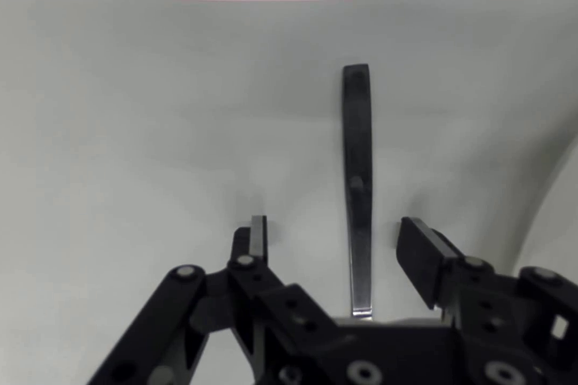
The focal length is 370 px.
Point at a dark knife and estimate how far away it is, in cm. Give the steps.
Pixel: (358, 160)
Edges: (344, 191), (372, 190)
Span in the image = √((372 - 344)² + (191 - 190)²) = 28 px
Physical span ≈ 1.2 cm
Distance from the camera = focal length × physical span / span in the image = 370 × 1.2 / 28 = 15.9 cm
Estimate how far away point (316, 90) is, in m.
0.15
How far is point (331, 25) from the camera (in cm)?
14.0
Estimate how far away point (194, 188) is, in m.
0.16
